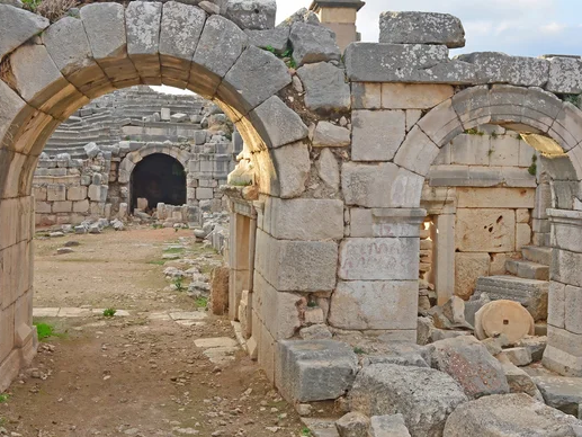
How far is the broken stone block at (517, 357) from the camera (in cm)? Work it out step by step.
Edges: (502, 352), (530, 352)
True span: about 31.2 cm
Span in pixels = 530 - 502 = 28 px
Focal length: about 650 px
Depth = focal length * true span / span in pixels = 650 * 31.2 / 28 = 724.3 cm
